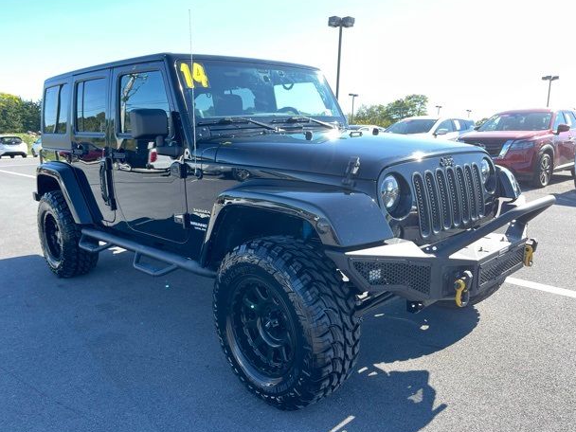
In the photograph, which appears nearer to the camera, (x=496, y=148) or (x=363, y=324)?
(x=363, y=324)

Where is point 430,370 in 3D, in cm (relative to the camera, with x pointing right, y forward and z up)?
(89, 305, -97)

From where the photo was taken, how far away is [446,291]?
7.99 ft

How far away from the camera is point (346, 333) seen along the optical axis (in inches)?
97.0

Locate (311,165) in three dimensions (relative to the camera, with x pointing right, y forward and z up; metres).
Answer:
(0.13, 2.78, 0.29)

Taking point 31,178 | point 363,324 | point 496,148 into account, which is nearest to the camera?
point 363,324

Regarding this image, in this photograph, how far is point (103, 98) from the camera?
4147 mm

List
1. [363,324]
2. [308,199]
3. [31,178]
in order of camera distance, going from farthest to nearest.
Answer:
[31,178] > [363,324] > [308,199]

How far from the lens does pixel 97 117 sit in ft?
14.1

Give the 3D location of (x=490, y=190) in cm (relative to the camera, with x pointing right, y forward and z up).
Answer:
(139, 337, 17)

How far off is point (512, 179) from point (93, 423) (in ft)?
9.93

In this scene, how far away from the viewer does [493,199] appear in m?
3.35

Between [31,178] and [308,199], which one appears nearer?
[308,199]

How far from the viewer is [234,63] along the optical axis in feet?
12.1

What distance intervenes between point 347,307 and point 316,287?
202 mm

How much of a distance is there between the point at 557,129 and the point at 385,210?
9.75 m

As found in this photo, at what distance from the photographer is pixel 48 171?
191 inches

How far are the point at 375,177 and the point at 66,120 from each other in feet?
11.7

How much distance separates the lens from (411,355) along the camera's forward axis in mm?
3255

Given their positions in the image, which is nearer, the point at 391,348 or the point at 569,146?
the point at 391,348

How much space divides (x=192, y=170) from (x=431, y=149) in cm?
155

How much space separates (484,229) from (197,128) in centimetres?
192

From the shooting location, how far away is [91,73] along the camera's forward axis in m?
4.32
